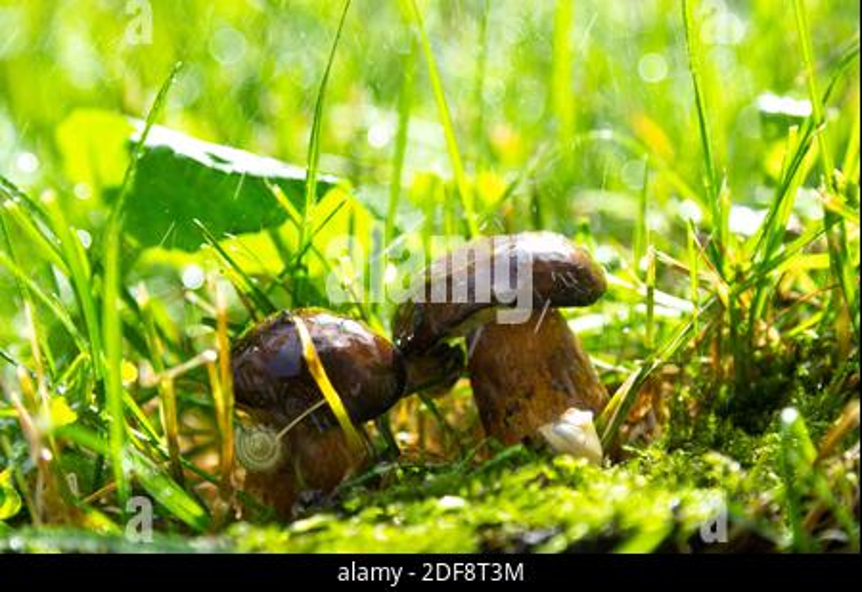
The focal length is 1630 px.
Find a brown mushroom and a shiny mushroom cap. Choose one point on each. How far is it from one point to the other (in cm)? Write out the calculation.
Brown mushroom: at (510, 343), depth: about 51.7 cm
Shiny mushroom cap: at (504, 280), depth: about 48.3 cm
Difference in the image plane: about 2.0 cm
Depth difference = 51.7 - 48.3 = 3.4 cm
Straight-line distance = sqrt(difference in the image plane^2 + depth difference^2) = sqrt(2.0^2 + 3.4^2) = 3.9 cm
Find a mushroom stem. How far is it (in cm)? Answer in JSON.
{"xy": [533, 380], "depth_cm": 51.5}
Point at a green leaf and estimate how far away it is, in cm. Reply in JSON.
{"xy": [181, 181], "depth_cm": 56.7}
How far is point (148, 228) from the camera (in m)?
0.574
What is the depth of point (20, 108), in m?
0.683
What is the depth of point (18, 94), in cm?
69.0
